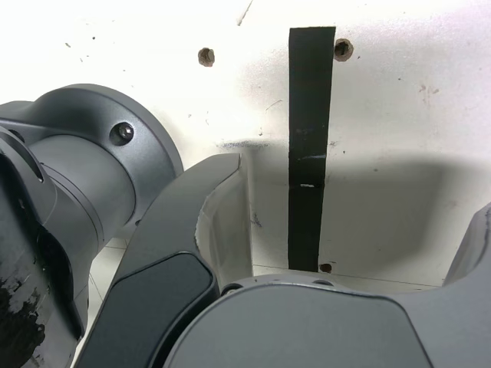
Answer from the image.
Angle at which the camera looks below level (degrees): 57°
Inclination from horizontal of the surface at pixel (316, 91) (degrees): 0°
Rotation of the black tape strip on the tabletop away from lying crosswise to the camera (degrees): 86°
